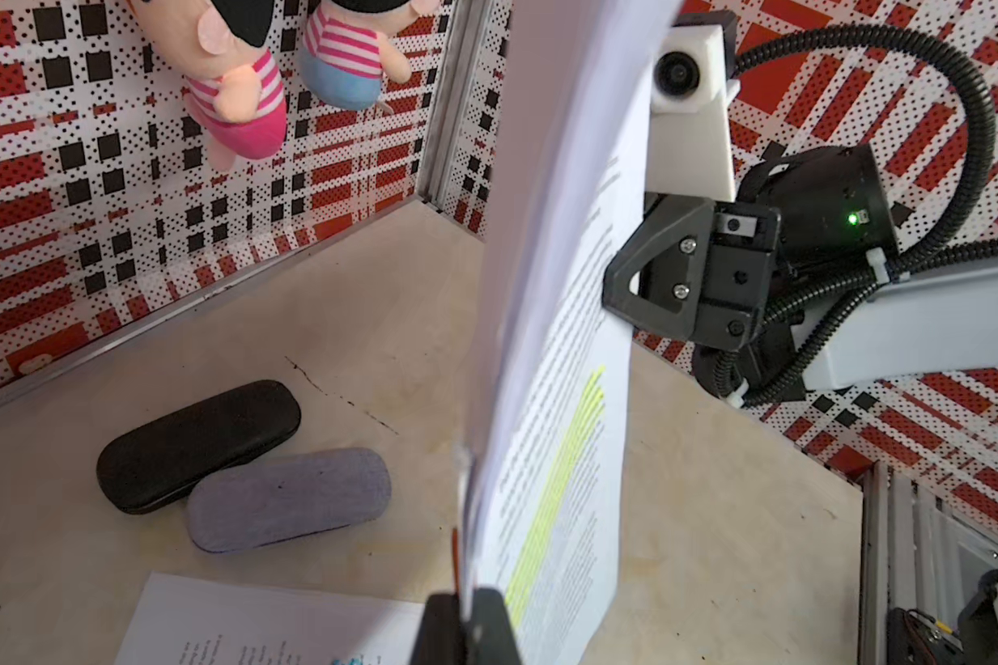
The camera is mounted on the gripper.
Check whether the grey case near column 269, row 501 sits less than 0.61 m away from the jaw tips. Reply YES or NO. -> YES
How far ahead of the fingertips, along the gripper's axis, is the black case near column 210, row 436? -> 0.303 m
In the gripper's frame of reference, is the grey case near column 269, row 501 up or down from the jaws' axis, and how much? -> 0.231 m down
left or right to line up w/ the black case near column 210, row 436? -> left
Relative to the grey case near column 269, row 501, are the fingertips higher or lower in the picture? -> lower
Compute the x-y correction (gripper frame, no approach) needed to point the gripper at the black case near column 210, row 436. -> 0.209 m left / 0.206 m down
